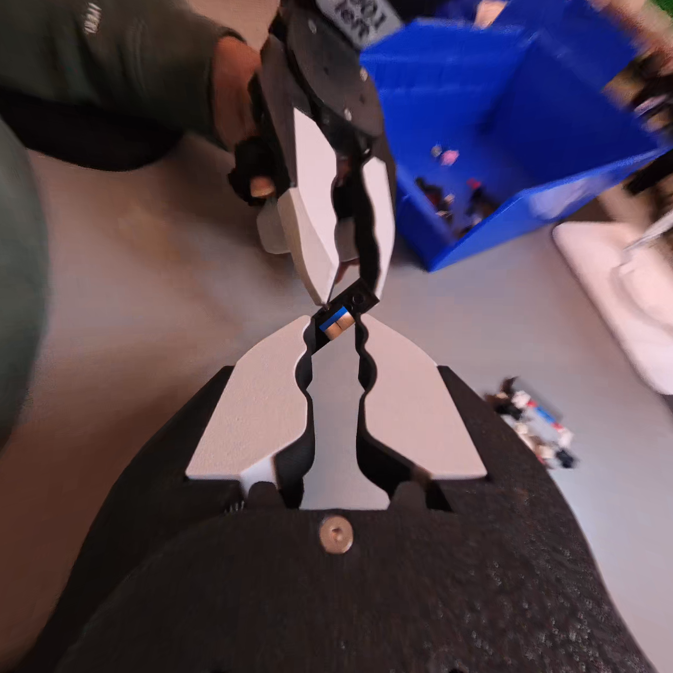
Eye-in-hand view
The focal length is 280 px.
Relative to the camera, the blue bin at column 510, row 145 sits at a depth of 40.4 cm.
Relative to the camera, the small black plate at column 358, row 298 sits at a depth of 14.7 cm.
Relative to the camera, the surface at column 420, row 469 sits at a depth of 6.4 cm.
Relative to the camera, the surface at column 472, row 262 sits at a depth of 30.0 cm.
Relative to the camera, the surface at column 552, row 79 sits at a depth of 34.5 cm.
